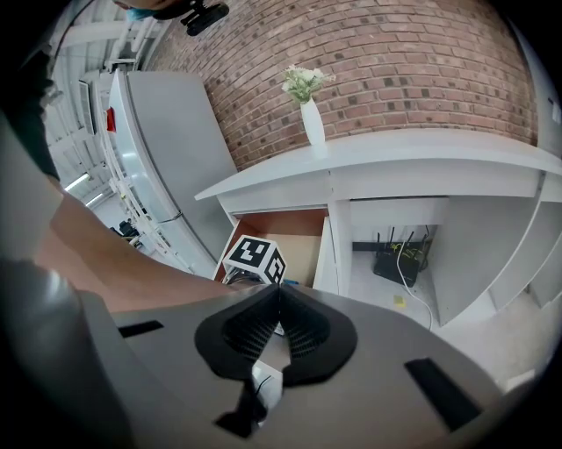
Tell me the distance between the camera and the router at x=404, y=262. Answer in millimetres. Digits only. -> 613
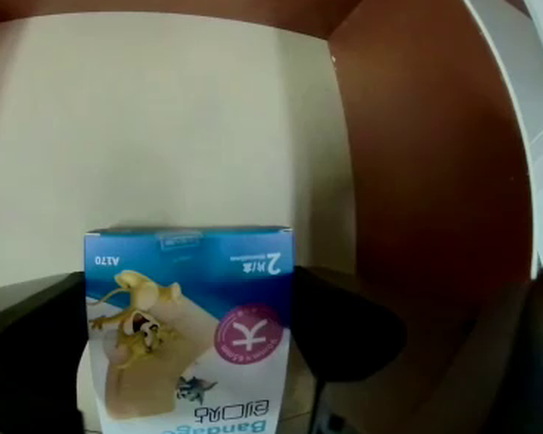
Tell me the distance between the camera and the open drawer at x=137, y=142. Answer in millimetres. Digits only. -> 89
